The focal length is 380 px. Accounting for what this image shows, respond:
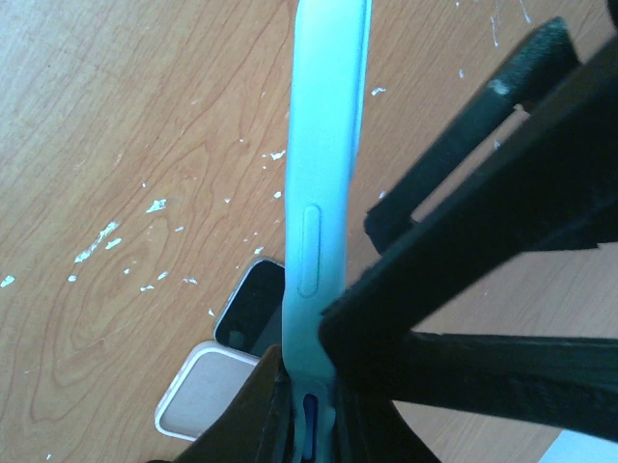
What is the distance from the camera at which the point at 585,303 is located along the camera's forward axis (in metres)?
0.42

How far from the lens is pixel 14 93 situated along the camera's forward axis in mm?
186

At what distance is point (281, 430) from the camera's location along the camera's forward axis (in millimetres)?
65

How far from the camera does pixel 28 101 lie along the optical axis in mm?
189

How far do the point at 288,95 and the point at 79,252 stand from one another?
0.16 meters

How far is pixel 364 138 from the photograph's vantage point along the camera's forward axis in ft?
0.85

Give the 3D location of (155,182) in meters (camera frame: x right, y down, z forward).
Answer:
(-0.090, -0.028, 0.223)

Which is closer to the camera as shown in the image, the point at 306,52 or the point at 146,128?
the point at 306,52

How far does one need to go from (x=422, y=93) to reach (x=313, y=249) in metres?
0.23

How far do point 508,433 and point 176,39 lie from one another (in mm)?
530

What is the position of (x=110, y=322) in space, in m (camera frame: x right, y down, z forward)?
(-0.127, 0.059, 0.240)

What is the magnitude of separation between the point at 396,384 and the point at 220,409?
263 millimetres

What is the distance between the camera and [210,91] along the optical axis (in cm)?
21.8

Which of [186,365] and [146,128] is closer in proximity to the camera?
[146,128]

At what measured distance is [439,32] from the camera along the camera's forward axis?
0.26 m

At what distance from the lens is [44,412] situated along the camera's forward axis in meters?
0.24

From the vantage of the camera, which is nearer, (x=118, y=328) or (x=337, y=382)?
(x=337, y=382)

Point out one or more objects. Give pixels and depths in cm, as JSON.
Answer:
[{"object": "pale case", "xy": [208, 391], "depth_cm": 27.8}, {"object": "dark phone", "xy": [251, 309], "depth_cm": 26.5}, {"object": "phone case", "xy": [323, 145], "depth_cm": 6.6}]
